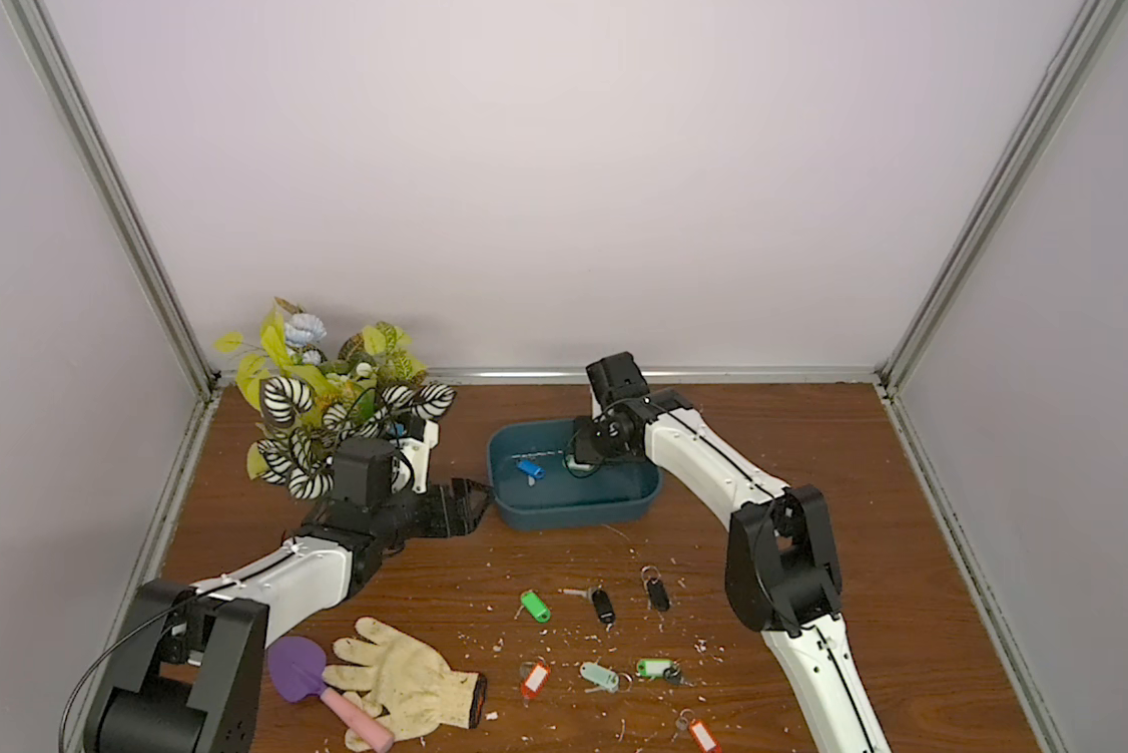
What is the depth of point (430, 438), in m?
0.872
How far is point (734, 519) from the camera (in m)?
0.680
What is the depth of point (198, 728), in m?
0.472
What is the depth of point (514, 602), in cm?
97.3
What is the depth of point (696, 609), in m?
0.972
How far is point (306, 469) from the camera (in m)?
0.837
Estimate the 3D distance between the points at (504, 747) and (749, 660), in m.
0.331
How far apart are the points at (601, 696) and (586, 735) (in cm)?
4.9
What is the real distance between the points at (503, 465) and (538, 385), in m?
0.190
